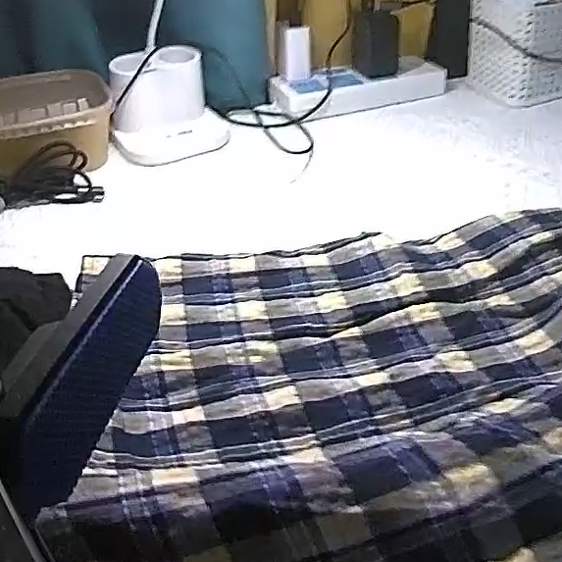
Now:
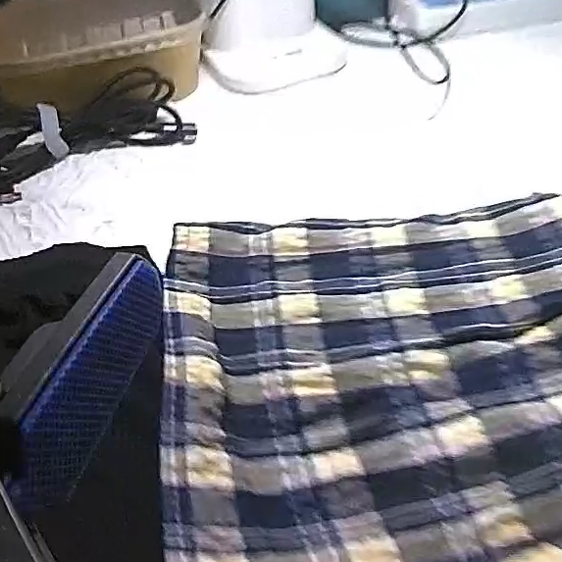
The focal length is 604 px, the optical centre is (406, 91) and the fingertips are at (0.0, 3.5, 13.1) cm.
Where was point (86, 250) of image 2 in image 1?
[20, 273]
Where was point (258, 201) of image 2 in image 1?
[147, 243]
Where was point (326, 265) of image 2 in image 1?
[195, 285]
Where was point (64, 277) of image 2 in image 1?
[4, 292]
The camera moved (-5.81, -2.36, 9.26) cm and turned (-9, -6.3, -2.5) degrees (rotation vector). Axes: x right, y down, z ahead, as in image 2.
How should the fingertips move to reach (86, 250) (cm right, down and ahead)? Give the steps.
In image 1: (20, 273)
Lens distortion: too large to triangulate
Depth ~ 24.9 cm
Right of the camera ~ -15.1 cm
Down from the camera ~ 7.5 cm
Offset = (right, down, depth) - fingertips = (-15.1, 7.5, 24.9) - (0.0, 3.5, 13.1) = (-15.1, 4.0, 11.8) cm
Between the fingers? no
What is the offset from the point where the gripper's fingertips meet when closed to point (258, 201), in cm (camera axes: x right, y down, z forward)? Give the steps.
In image 1: (147, 243)
Lens distortion: too large to triangulate
Depth ~ 31.6 cm
Right of the camera ~ -8.0 cm
Down from the camera ~ 5.9 cm
Offset = (right, down, depth) - fingertips = (-8.0, 5.9, 31.6) - (0.0, 3.5, 13.1) = (-8.0, 2.4, 18.5) cm
Between the fingers? no
